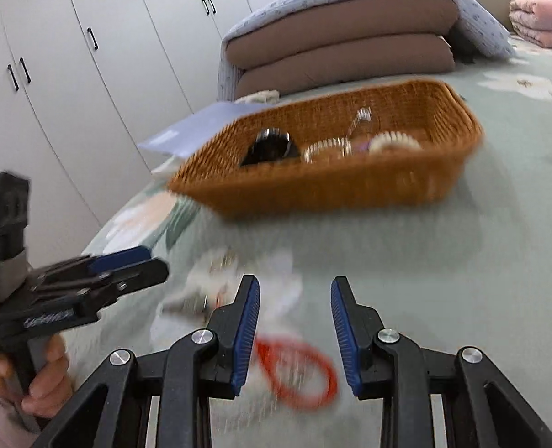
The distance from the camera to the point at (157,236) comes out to 33.3 centimeters.
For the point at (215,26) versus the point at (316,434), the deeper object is the point at (215,26).
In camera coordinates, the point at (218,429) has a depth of 12.8 centimeters.
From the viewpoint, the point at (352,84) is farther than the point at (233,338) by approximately 51.3 centimeters.
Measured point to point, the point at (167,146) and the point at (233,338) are 47.6 centimeters apart.
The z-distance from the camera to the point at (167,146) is 48.1 centimeters.
